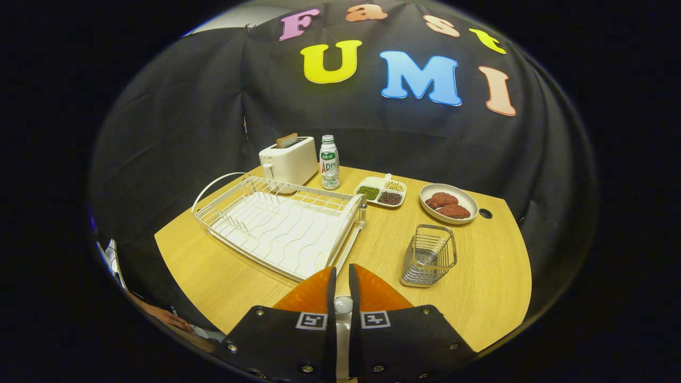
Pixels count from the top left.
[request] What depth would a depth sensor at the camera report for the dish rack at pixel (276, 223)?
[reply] 0.430 meters
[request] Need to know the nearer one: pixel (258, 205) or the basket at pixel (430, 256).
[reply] the basket at pixel (430, 256)
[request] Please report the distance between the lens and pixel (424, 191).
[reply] 0.553 meters
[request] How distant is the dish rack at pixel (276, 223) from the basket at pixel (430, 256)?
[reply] 0.382 meters
